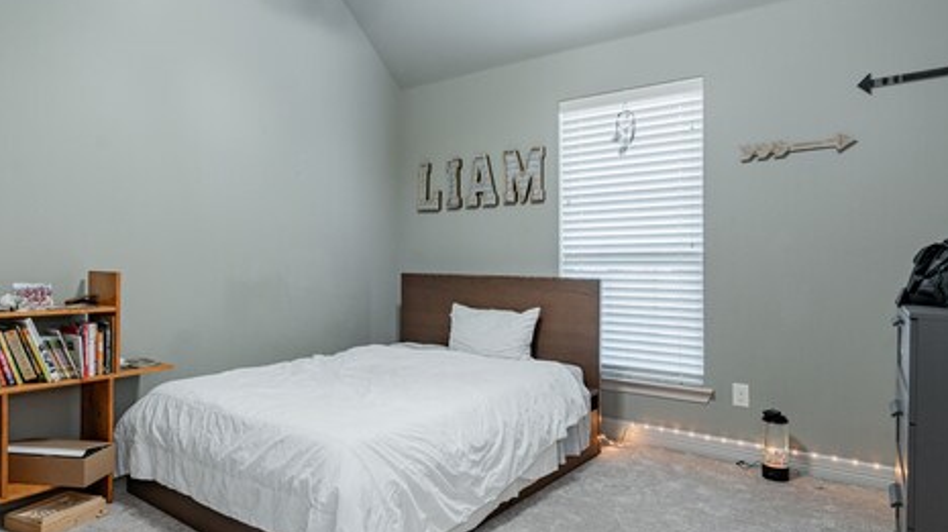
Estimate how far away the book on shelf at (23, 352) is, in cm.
252.4
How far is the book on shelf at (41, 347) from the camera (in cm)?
256.3
